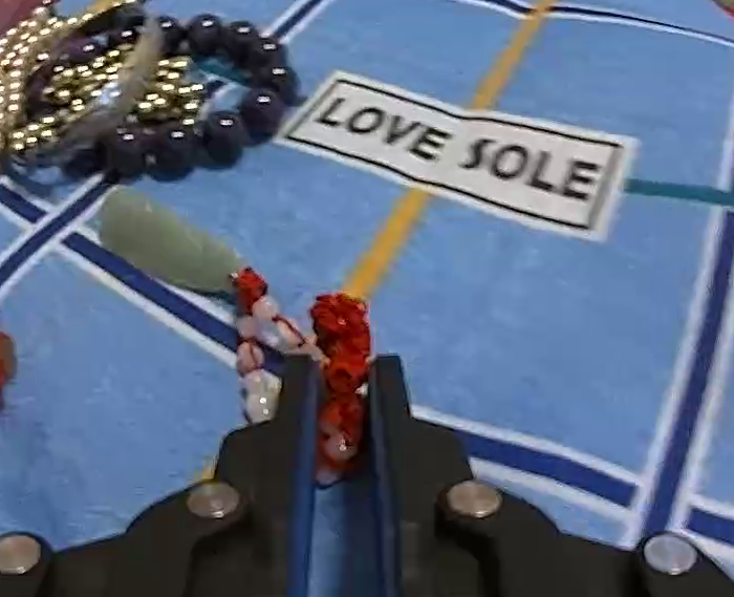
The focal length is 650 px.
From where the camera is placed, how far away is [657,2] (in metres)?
0.21

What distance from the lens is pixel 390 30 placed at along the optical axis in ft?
0.69

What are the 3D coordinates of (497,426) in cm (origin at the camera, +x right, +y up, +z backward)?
(2.6, -2.6, -12.4)

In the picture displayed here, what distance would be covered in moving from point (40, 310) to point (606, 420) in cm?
12.9

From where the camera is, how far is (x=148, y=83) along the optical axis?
0.563 ft

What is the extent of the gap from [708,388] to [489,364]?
0.156ft

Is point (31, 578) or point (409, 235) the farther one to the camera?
point (409, 235)

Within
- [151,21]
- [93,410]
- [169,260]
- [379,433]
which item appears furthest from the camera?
[151,21]

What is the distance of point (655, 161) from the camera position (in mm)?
156

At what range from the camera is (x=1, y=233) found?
6.08 inches

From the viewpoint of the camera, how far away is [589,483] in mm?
113

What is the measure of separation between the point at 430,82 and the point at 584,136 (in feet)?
0.17

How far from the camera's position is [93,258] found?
0.15 meters

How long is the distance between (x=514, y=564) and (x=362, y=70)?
0.17 m

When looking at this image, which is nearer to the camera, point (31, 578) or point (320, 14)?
point (31, 578)

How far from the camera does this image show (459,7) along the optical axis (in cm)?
21.4

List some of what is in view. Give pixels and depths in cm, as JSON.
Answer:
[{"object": "blue checked cloth", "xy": [564, 337], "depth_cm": 13.4}, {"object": "pale green jade pendant", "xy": [166, 244], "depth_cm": 14.7}]

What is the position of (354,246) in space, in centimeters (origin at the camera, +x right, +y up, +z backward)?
(-0.3, 1.3, -15.6)
